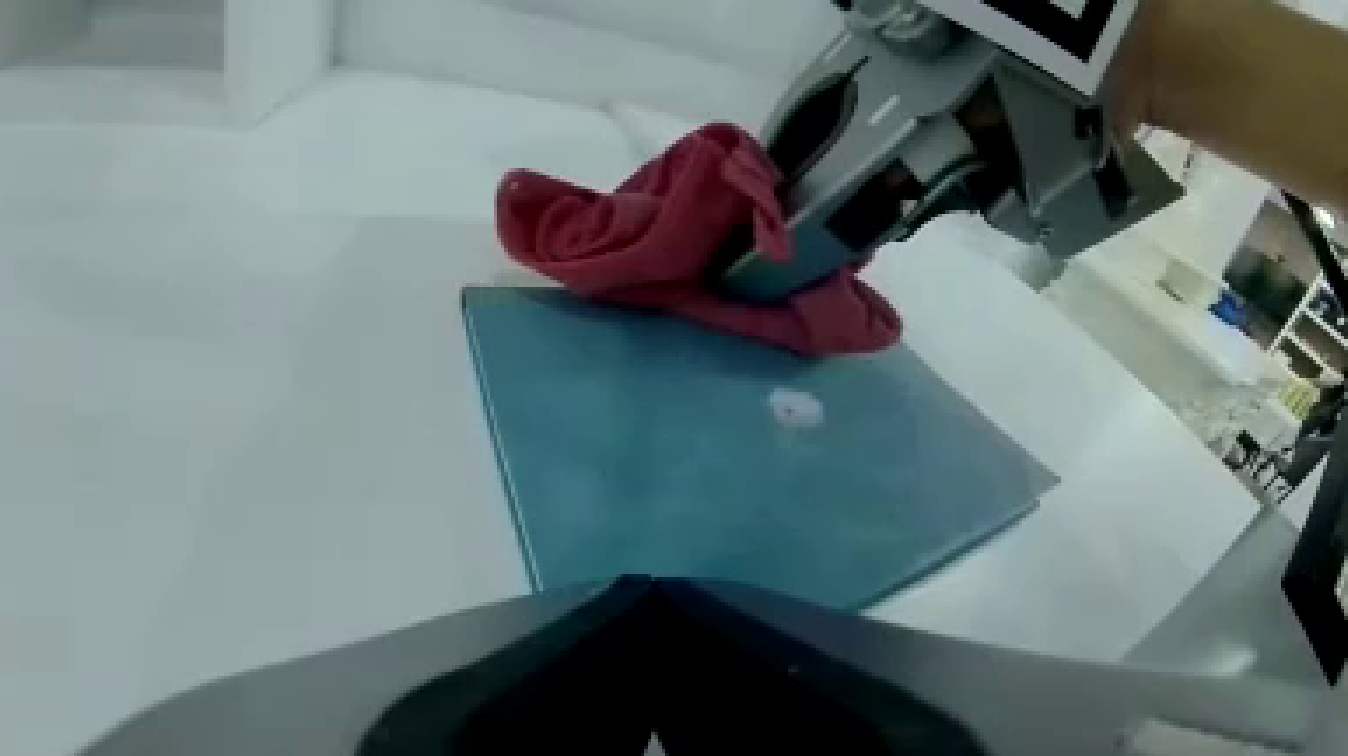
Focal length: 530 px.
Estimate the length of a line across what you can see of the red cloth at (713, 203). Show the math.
Actual size ≈ 7.4 cm
Endpoints: (685, 315), (734, 126)
Size in the image = √((734 − 685)² + (315 − 126)²) = 195 px
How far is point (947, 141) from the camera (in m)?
0.139
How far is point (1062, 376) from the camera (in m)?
0.314
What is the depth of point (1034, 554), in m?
0.158
